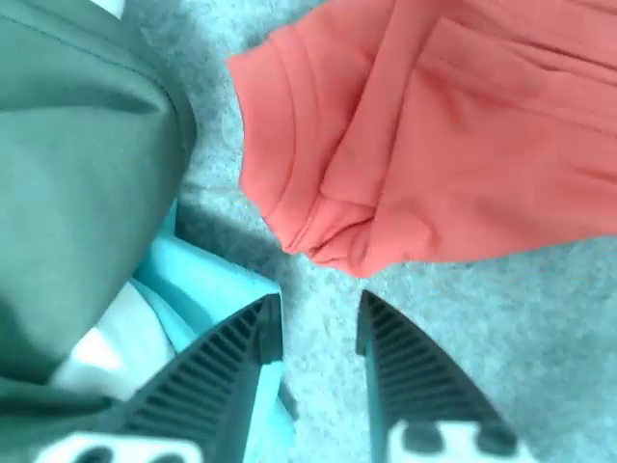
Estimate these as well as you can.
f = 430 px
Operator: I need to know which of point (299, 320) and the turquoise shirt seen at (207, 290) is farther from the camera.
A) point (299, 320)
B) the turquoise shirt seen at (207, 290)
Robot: A
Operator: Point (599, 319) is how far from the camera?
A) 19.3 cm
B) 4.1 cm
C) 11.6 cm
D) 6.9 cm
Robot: A
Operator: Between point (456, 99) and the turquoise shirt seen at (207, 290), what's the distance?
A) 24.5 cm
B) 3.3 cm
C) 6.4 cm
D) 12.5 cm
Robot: D
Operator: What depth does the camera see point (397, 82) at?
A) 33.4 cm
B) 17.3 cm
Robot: B
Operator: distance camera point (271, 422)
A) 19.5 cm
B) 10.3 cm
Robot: A
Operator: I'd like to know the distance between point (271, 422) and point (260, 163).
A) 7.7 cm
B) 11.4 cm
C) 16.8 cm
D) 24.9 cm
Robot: B
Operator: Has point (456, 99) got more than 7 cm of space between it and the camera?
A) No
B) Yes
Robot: B
